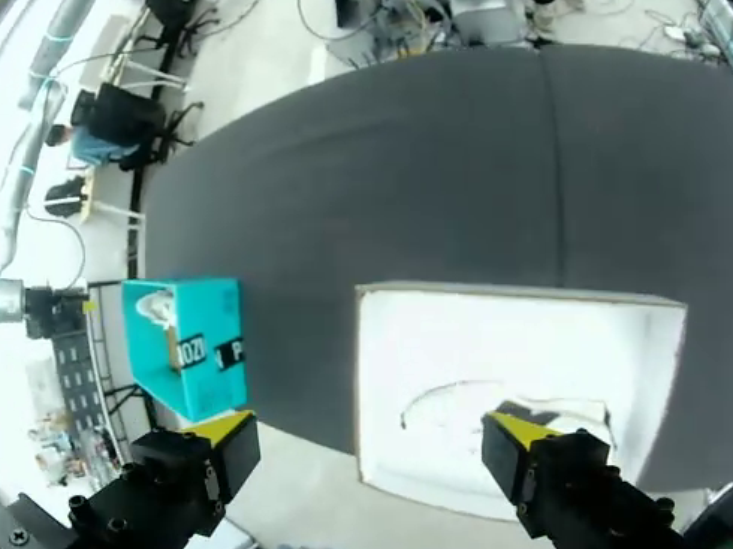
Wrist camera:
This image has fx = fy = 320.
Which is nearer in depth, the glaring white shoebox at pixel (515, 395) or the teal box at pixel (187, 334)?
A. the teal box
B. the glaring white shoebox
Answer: B.
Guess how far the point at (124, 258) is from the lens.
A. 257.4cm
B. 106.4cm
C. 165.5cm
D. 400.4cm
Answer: A.
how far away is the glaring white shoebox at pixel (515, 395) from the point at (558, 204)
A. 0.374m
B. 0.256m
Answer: B.
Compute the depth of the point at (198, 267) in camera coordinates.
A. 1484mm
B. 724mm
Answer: B.
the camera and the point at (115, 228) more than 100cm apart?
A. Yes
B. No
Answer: A.
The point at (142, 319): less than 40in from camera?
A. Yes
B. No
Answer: A.
